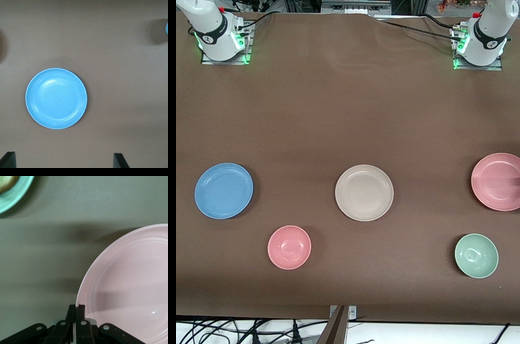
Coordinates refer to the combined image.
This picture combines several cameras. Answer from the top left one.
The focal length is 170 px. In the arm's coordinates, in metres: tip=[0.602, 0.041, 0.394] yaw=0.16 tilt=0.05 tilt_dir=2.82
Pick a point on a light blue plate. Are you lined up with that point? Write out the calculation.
Light blue plate: at (56, 99)
Going straight down, the gripper lands at: (77, 103)
Error right in the image ~ -0.069 m
Error up in the image ~ 0.015 m
Image right, in the arm's axes = (cos(yaw), sin(yaw)) = (cos(0.16), sin(0.16)) = (0.987, 0.159)
Image up, in the arm's axes = (-sin(yaw), cos(yaw)) = (-0.159, 0.987)
Move = error right * image right + error up * image up = -0.069 * (0.987, 0.159) + 0.015 * (-0.159, 0.987) = (-0.070, 0.004) m
Target = tip + move = (0.602, 0.041) + (-0.070, 0.004) = (0.532, 0.045) m
Length of the move = sqrt((-0.070)**2 + 0.004**2) = 0.070 m
Lined up (within 0.02 m)? 0.070 >= 0.02, so no
